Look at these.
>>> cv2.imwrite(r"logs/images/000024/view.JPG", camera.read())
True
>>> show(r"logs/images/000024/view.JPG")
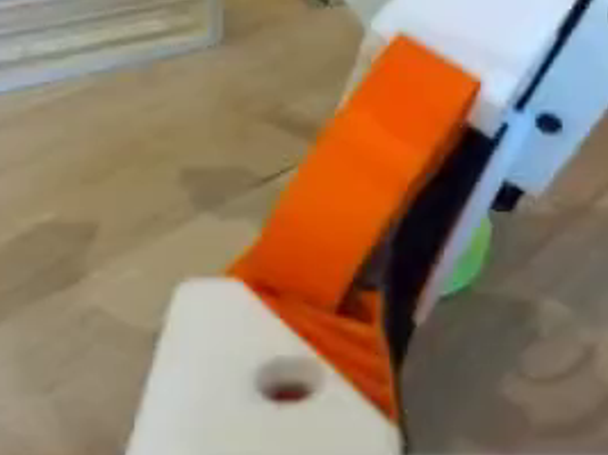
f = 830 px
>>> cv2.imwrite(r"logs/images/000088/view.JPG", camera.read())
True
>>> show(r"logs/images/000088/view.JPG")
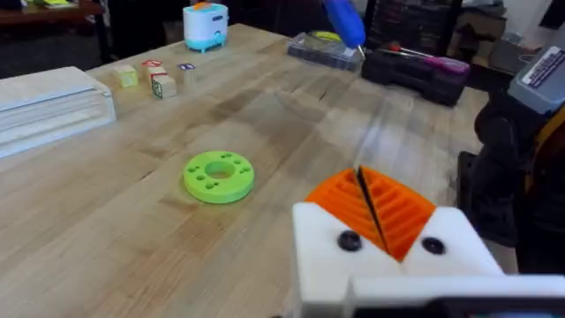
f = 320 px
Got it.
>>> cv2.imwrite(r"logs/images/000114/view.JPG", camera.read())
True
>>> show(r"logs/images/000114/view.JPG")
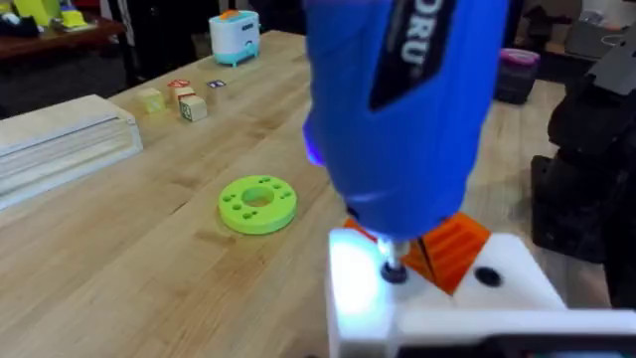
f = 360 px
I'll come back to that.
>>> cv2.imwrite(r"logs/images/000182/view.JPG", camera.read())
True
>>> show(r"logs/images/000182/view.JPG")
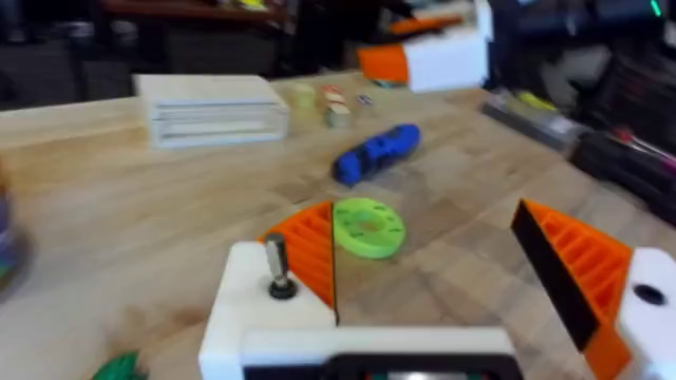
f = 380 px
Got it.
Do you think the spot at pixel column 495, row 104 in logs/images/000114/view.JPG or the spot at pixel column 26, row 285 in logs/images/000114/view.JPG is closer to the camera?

spot at pixel column 26, row 285 in logs/images/000114/view.JPG

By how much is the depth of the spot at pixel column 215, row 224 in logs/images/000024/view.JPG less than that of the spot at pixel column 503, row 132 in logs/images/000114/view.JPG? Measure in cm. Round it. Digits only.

19

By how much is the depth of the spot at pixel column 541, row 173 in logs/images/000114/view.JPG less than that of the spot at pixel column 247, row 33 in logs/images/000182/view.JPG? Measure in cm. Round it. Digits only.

298

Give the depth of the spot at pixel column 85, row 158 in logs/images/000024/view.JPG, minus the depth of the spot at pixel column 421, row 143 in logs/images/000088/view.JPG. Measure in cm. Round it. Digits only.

-11

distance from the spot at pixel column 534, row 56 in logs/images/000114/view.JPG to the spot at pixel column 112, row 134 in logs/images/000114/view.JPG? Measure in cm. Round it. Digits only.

77

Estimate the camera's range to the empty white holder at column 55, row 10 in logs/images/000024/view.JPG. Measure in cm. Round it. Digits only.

52

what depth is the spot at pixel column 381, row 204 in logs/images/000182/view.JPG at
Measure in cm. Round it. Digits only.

48

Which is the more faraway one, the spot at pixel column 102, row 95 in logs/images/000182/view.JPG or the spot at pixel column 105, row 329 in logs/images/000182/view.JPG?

spot at pixel column 102, row 95 in logs/images/000182/view.JPG

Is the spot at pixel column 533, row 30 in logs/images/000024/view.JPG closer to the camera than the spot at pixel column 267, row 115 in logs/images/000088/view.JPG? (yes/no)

Yes.

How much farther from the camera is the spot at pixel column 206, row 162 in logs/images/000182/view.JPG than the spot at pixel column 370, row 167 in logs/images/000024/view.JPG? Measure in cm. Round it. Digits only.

36

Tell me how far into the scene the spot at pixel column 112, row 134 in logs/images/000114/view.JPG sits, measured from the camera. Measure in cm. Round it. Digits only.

49

